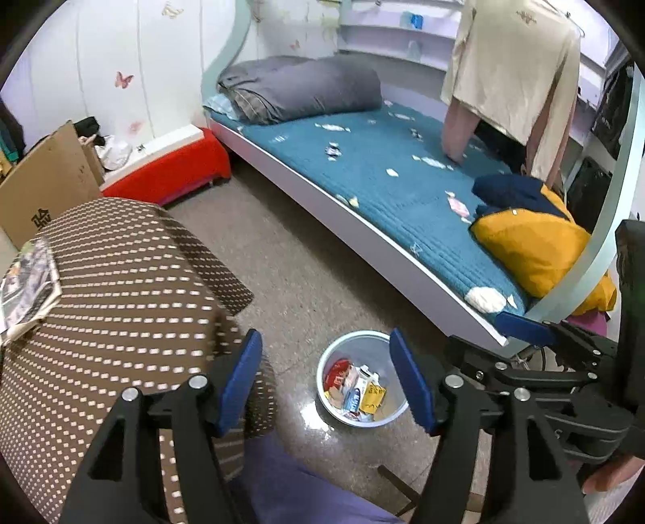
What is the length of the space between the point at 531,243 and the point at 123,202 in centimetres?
75.2

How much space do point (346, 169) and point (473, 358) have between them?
771 millimetres

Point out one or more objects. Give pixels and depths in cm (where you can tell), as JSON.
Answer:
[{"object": "grey rolled duvet", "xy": [306, 86], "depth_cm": 99.4}, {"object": "red bench", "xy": [169, 173], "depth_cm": 110.2}, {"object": "magazine", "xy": [29, 282]}, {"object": "pale blue bin", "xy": [356, 419]}, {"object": "teal bed cover", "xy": [386, 193], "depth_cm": 69.8}, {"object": "brown dotted box", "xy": [109, 306]}]

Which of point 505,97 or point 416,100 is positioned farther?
point 416,100

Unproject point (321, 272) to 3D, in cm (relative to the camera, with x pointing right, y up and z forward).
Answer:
(-1.8, -1.1, 103.9)

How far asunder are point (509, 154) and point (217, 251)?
154.6cm

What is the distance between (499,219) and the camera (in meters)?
0.503

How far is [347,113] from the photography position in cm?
119.9

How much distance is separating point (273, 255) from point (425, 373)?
3.421ft

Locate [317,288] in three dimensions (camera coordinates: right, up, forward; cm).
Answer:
(-3.4, -7.5, 99.1)

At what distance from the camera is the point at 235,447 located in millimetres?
155

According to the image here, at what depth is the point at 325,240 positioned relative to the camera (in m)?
1.151

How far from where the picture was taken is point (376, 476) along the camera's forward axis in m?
0.564

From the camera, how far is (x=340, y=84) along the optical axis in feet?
3.500

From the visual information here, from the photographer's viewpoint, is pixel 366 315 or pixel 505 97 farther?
pixel 366 315

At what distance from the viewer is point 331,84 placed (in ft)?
3.435

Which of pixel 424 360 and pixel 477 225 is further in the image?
pixel 477 225

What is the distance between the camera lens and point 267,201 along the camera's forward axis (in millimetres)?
1317
